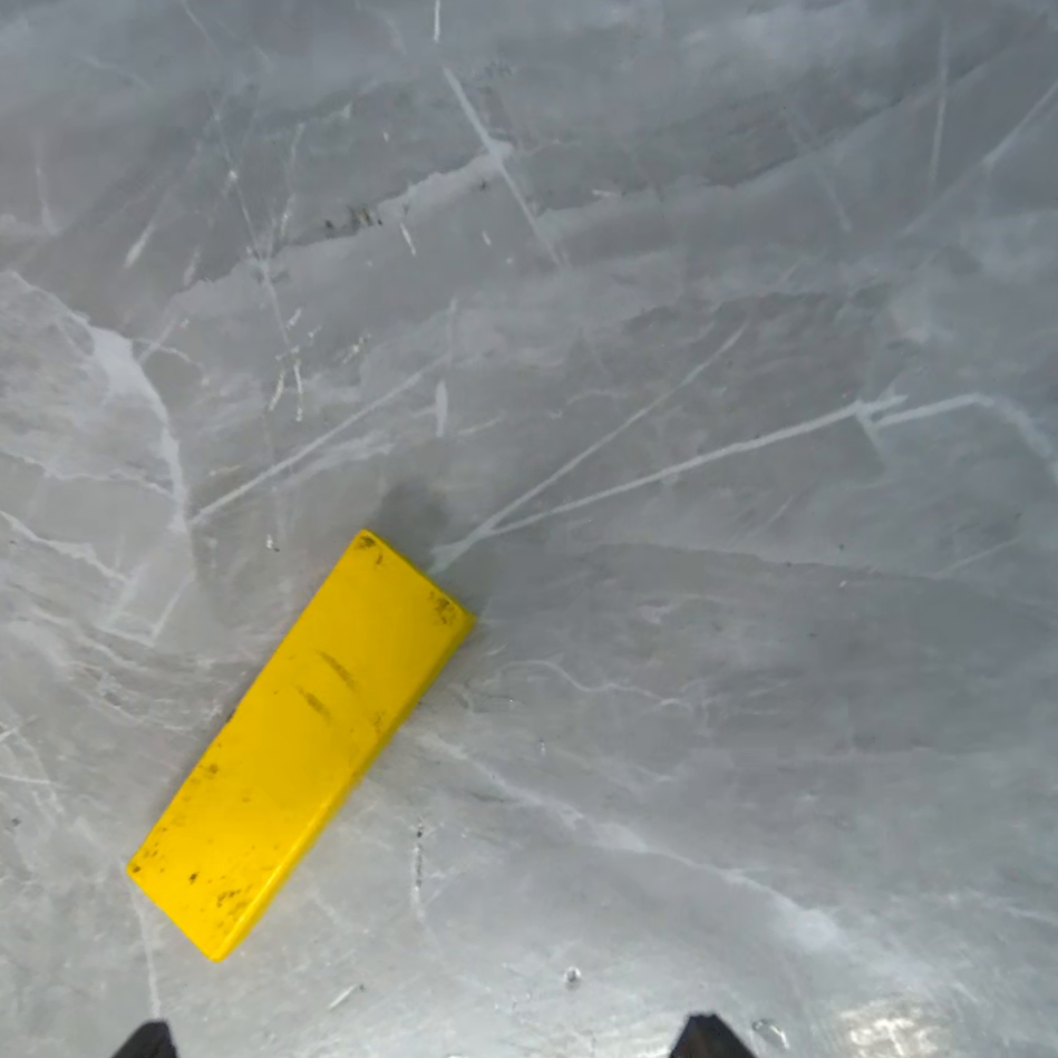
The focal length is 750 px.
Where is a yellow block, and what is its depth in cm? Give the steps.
Location: (300, 745)
Opposite edges: (170, 917), (422, 572)
Apparent size = sqrt((422 - 170)^2 + (917 - 572)^2) = 427 px
Actual size ≈ 9.0 cm
Depth = focal length * actual size / apparent size = 750 * 9.0 / 427 = 15.8 cm
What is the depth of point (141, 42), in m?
0.184
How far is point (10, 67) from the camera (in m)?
0.191
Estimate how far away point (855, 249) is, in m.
0.153
